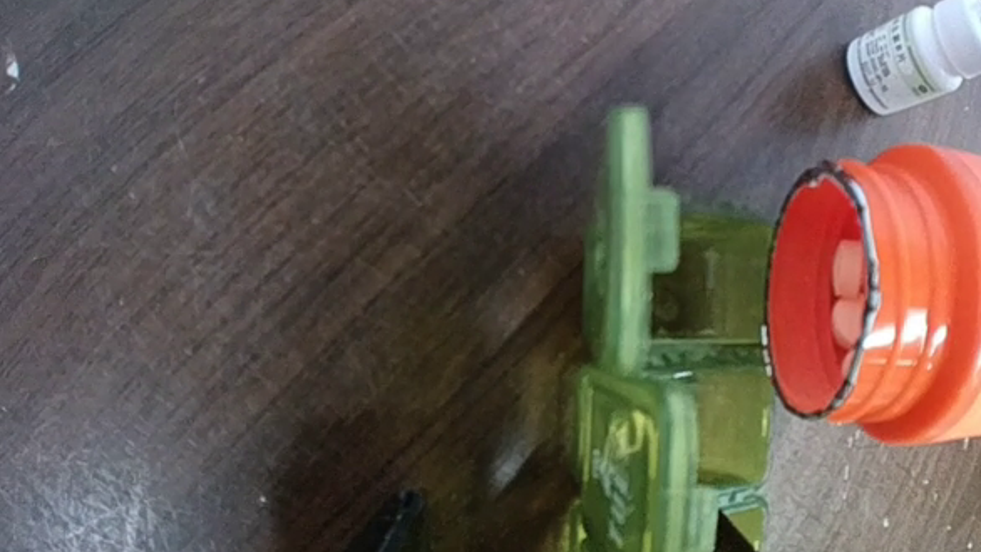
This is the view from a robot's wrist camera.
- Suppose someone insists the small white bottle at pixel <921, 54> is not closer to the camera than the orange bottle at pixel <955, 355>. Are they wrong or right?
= right
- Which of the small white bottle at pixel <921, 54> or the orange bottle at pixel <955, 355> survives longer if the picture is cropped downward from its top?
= the orange bottle
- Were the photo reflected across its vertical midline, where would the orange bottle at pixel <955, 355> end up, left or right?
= left
